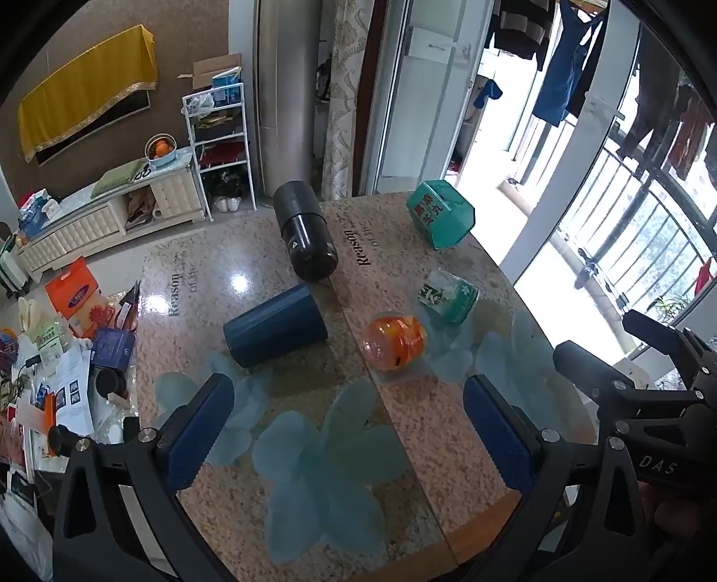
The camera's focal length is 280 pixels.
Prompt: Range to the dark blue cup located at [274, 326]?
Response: about 298 mm

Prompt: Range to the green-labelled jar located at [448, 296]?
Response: about 356 mm

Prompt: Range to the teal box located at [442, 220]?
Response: about 422 mm

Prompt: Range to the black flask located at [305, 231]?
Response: about 381 mm

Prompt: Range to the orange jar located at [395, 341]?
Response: about 299 mm

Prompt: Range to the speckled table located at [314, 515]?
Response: about 231 mm

